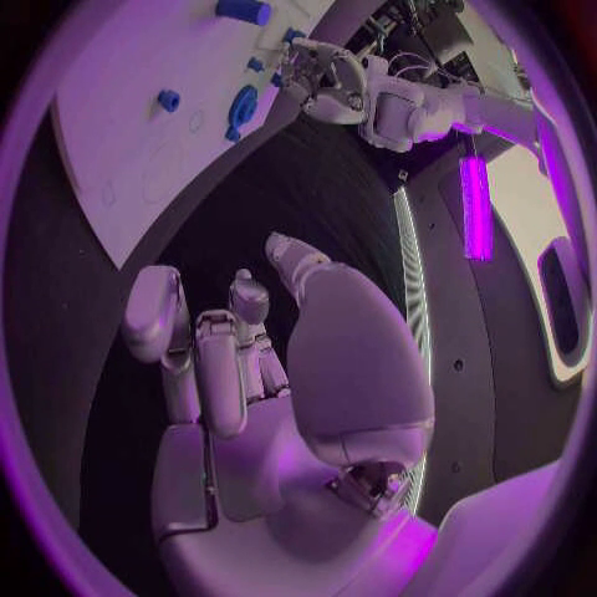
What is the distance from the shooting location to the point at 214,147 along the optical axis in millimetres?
211

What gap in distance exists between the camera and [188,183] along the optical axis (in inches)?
8.43

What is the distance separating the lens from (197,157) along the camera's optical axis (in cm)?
18.5

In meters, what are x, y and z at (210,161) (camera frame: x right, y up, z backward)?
(-0.142, 0.187, -0.227)

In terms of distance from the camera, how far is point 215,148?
21.6 cm

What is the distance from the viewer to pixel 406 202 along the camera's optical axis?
2172 mm

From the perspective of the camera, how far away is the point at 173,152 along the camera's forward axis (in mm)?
132

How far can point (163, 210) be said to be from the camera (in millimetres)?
188

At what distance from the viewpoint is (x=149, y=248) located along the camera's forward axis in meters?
0.199

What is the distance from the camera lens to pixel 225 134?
215 mm

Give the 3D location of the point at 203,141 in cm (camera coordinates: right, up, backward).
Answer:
(-12.5, 17.4, -17.2)
